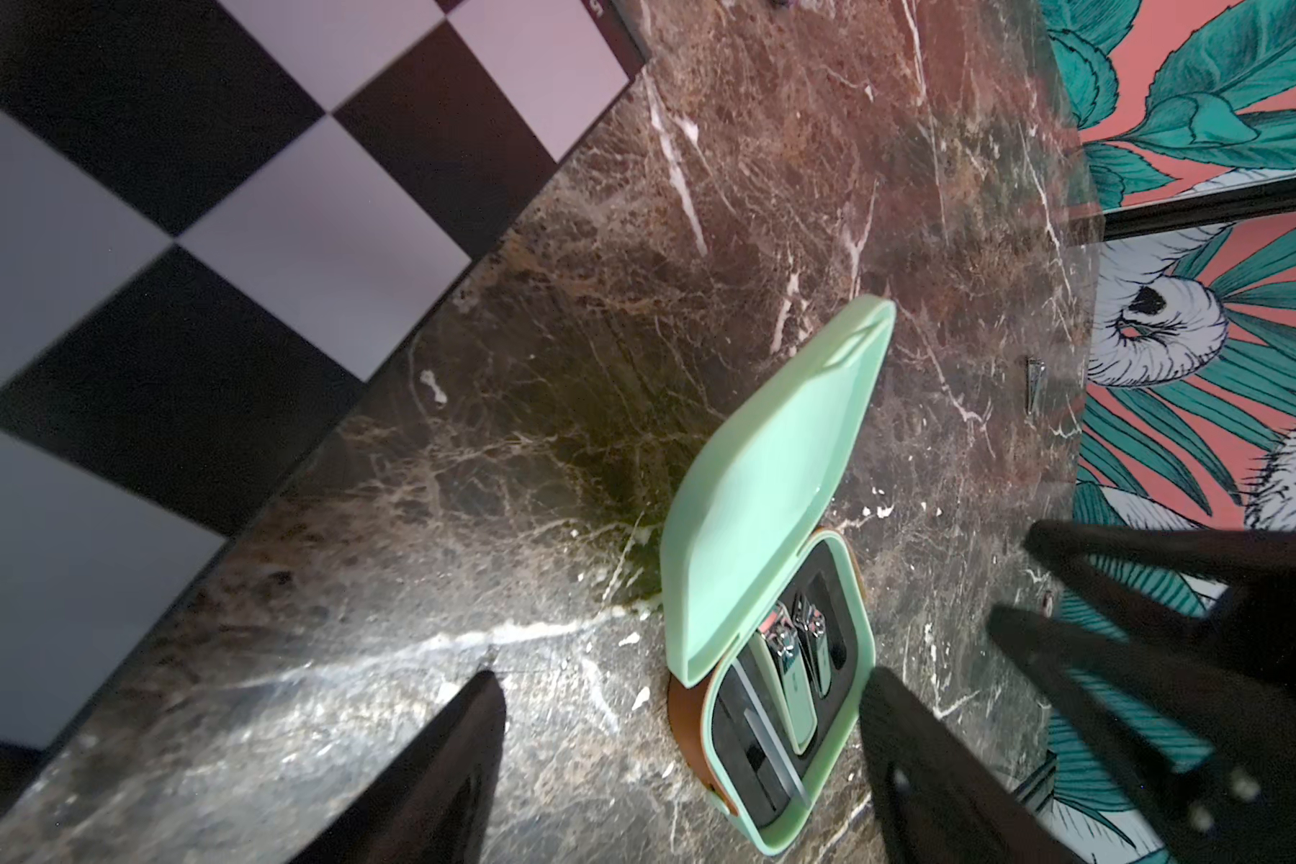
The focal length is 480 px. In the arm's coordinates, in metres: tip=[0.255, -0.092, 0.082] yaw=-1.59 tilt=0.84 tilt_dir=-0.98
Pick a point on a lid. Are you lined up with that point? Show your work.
Lid: at (823, 397)
Going straight down, the gripper lands at: (527, 595)
Error right in the picture ≈ 0.049 m
Error up in the picture ≈ 0.054 m
Picture right, in the arm's axes = (cos(yaw), sin(yaw)) = (cos(-1.59), sin(-1.59)) = (-0.019, -1.000)
Picture up, in the arm's axes = (-sin(yaw), cos(yaw)) = (1.000, -0.019)
Move = error right · picture right + error up · picture up = 0.049 · (-0.019, -1.000) + 0.054 · (1.000, -0.019) = (0.053, -0.050) m
Goal = tip + move = (0.255, -0.092) + (0.053, -0.050) = (0.308, -0.142) m
Length of the move = √(0.053² + (-0.050)²) = 0.073 m
Lined up (within 0.02 m)? 0.073 ≥ 0.02, so no
